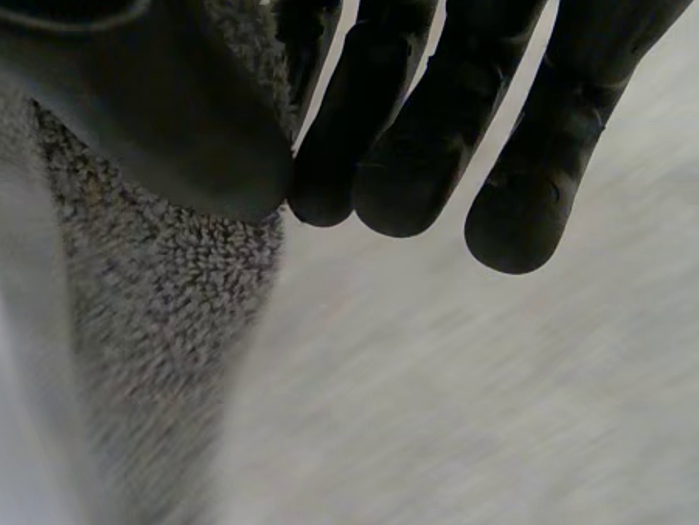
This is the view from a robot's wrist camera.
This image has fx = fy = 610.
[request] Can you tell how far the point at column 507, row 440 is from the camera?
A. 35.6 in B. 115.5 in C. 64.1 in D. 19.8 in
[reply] D.
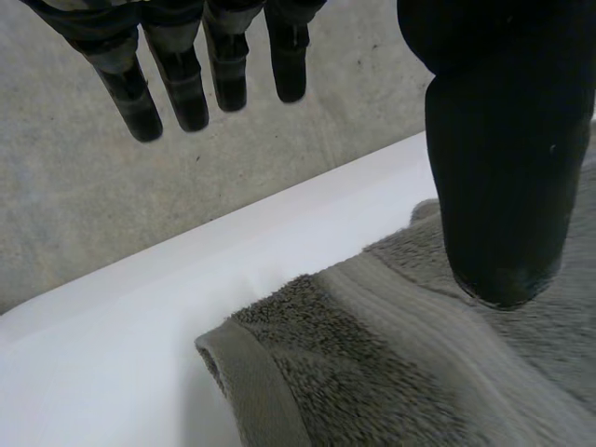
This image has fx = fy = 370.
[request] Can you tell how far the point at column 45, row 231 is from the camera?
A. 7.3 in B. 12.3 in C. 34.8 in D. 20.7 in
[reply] D.
